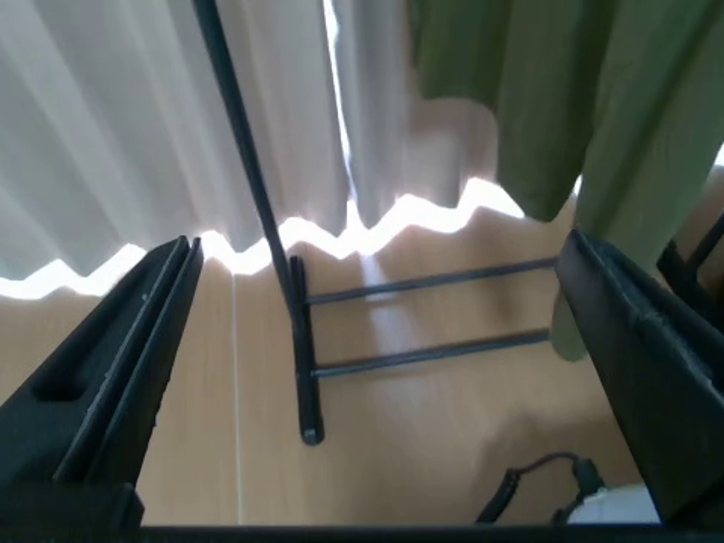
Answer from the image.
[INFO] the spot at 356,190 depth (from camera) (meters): 1.01
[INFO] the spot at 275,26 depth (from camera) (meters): 0.75
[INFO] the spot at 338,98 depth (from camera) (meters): 0.84
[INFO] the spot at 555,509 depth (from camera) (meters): 0.75
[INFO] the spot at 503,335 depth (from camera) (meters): 0.93
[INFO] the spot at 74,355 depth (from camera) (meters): 0.11
